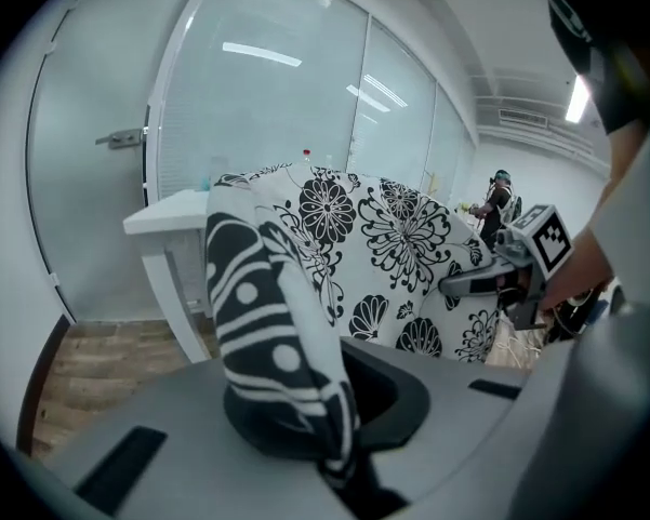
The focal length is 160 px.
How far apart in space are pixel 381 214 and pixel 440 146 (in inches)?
92.56

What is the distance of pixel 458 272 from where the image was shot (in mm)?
199

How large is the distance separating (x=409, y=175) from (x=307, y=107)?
1.219 metres

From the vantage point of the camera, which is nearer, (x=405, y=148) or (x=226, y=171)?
(x=226, y=171)

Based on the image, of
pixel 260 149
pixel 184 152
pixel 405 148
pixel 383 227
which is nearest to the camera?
pixel 383 227

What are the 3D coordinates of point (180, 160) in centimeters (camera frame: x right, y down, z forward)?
(-70.4, -48.3, 55.4)

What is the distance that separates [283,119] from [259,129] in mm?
159

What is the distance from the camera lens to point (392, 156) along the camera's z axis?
1251 millimetres

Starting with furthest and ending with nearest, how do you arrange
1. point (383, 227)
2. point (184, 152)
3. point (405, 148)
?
point (405, 148) > point (184, 152) > point (383, 227)

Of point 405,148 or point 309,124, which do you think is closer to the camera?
point 309,124

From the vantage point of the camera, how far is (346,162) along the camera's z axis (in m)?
1.059

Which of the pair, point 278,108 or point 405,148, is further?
point 405,148

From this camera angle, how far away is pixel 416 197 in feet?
0.723

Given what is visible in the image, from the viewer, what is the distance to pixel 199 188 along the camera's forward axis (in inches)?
26.25

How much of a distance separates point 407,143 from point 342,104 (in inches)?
31.65

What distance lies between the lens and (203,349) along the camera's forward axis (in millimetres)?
398

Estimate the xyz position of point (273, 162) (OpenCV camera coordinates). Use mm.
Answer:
(-296, -559, 825)

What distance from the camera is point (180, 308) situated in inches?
11.58

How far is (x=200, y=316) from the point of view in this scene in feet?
2.891

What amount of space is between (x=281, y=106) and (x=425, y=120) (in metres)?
1.554

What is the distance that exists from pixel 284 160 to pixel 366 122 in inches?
28.03

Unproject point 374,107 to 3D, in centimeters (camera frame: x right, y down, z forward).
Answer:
(39.1, -117.4, 94.9)

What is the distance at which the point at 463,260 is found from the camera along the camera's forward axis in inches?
7.73
